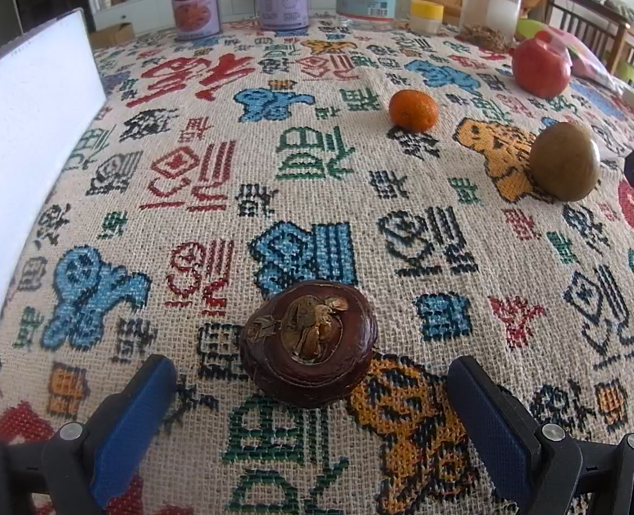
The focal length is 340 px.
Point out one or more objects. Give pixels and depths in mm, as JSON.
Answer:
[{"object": "coarse woven cloth table cover", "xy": [314, 184], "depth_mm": 173}, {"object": "dark brown round fruit", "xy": [307, 342], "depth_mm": 97}, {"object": "small yellow-lidded pot", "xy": [425, 17], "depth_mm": 359}]

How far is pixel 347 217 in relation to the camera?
15.9 cm

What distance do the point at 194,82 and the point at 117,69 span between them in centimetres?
16.2

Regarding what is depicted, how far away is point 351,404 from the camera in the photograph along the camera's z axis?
0.106 meters

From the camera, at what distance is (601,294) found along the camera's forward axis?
131 mm

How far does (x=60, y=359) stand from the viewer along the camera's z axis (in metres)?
0.109

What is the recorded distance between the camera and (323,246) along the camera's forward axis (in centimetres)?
14.8

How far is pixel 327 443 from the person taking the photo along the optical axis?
98 millimetres

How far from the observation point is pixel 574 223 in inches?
6.34

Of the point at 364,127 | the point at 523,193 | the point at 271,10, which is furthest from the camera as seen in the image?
the point at 271,10

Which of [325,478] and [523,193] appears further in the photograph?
[523,193]

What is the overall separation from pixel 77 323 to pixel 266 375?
93mm

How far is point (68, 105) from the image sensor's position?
19.0 cm

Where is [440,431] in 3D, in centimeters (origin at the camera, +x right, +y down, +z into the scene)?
(4.2, 5.8, 9.9)

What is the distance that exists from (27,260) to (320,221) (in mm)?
164

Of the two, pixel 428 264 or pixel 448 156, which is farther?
pixel 448 156

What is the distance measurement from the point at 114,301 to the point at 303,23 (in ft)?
1.309

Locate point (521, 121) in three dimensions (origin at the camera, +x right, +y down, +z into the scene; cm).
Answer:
(17.2, -11.4, 23.3)
